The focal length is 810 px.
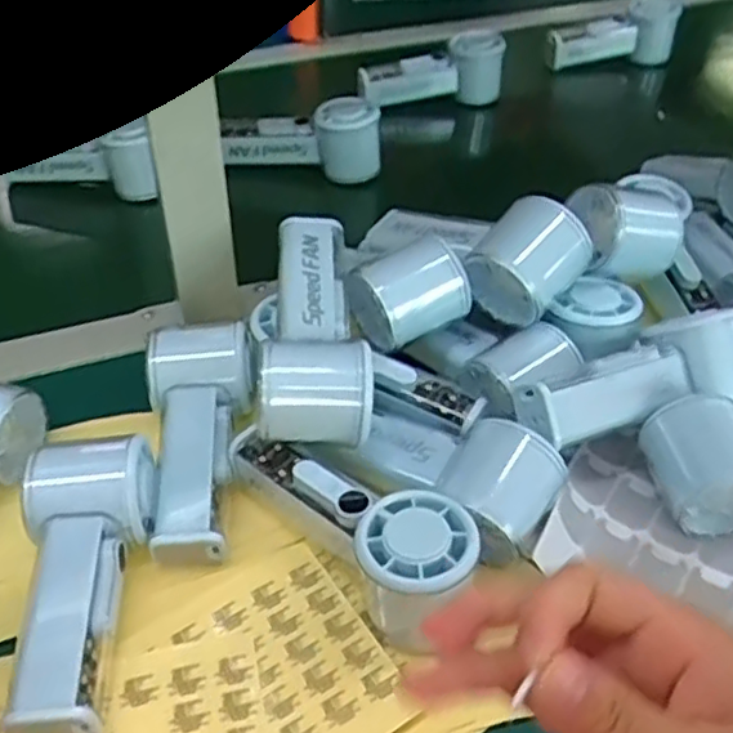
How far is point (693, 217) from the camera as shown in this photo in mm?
647

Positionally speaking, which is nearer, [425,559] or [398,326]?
[425,559]

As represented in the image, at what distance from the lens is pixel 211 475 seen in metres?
0.44

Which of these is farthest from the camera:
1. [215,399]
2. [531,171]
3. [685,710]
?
[531,171]

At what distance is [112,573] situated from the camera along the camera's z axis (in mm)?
393

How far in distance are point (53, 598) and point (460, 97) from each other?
27.07 inches

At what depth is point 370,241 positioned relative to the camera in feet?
1.88

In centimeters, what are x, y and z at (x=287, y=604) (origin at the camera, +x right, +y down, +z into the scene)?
(-3.9, 11.9, 40.8)

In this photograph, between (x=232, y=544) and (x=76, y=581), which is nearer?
(x=76, y=581)

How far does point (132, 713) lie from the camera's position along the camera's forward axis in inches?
14.44

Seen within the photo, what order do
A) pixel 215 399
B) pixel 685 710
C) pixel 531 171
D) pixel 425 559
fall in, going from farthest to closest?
pixel 531 171 → pixel 215 399 → pixel 425 559 → pixel 685 710

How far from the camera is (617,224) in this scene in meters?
0.49

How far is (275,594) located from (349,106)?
0.47 metres

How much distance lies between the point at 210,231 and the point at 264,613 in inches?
9.75

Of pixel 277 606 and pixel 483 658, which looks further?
pixel 277 606

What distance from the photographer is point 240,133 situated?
2.451 ft

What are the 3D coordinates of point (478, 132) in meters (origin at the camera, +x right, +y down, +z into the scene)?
(0.124, -0.260, 0.903)

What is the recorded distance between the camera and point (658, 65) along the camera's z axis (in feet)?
3.23

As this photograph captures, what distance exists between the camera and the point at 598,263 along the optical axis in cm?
50.7

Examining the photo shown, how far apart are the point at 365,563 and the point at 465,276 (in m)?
0.19

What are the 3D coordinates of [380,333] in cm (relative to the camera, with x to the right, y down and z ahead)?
(0.9, -2.0, 49.5)

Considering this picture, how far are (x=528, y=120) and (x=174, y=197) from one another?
61.3 centimetres

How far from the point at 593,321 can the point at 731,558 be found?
150mm
